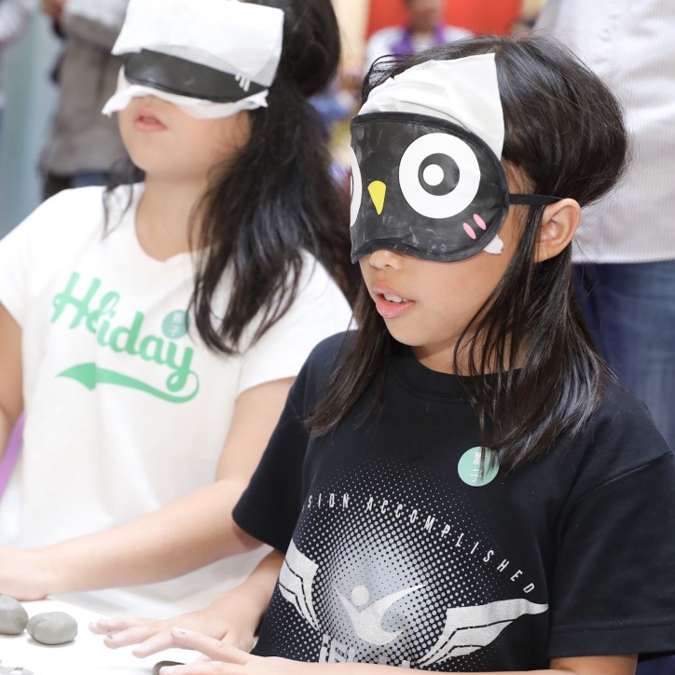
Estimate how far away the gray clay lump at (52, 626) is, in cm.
120.4
